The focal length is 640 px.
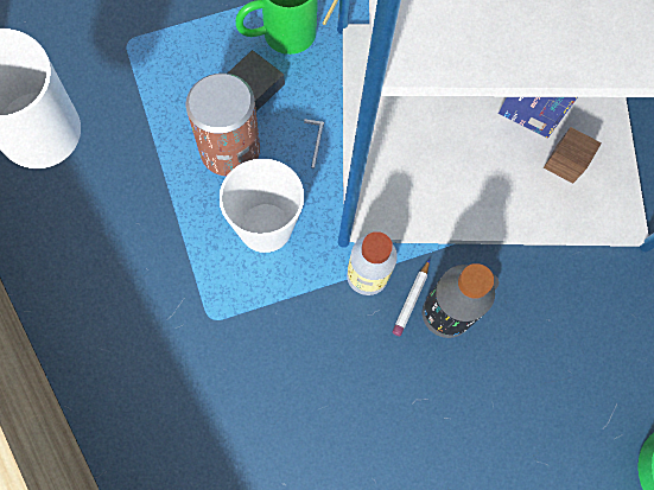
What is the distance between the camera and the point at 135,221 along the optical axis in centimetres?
74.9

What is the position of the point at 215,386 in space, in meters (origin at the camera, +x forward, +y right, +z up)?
(0.686, -0.121, -0.154)

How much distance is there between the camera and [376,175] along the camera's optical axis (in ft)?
2.526

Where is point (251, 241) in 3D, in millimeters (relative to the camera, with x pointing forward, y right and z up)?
(691, -82, 4)

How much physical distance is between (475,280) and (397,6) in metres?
0.300

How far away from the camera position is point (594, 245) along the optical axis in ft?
2.489

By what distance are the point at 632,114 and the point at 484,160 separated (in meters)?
0.201

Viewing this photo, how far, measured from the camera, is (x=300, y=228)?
75.4cm

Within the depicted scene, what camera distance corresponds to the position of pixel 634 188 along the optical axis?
0.777m

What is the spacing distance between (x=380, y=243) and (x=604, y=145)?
13.14 inches

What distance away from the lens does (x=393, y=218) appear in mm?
751

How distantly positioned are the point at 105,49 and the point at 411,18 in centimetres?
50.5

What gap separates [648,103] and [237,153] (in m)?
0.512

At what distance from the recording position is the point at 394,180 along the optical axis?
2.520 feet

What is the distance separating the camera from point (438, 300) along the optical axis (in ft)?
2.120

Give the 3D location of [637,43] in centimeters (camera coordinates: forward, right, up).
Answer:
(48.1, 22.0, 14.3)

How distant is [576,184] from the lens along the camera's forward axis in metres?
0.775
